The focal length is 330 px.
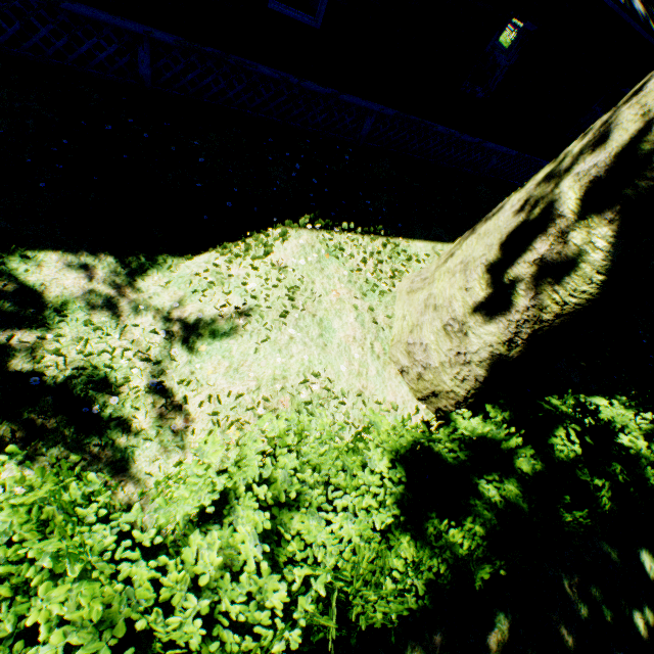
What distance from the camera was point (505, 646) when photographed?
3.31 m

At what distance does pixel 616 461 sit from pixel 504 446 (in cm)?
158

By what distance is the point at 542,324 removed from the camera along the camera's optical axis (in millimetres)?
3535

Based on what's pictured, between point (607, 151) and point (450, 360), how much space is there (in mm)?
2511

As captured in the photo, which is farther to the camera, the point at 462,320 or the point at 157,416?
the point at 462,320

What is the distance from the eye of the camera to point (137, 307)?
4.06 m

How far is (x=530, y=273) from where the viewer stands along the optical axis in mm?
3523

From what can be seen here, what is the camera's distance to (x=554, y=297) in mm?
3395

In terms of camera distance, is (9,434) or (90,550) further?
(9,434)

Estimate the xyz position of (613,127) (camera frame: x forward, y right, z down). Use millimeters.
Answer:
(3072, 2693, -1877)

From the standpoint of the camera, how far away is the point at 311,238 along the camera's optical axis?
5.30m

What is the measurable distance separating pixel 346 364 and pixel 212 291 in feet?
6.59

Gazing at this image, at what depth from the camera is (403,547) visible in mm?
2105

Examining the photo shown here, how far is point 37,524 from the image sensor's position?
5.01 ft

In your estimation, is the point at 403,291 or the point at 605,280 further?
the point at 403,291

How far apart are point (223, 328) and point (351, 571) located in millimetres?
2943

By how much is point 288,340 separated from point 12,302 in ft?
9.87

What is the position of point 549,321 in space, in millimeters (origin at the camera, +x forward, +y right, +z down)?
(3500, 2379, -60)

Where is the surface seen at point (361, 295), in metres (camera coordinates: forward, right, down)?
(5.05, 0.53, -0.48)

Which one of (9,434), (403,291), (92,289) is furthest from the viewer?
(403,291)

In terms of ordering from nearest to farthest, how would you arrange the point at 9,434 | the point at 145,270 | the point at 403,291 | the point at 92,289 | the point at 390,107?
the point at 9,434 < the point at 92,289 < the point at 145,270 < the point at 403,291 < the point at 390,107

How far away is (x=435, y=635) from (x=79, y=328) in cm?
497

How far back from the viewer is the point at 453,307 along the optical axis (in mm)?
4125
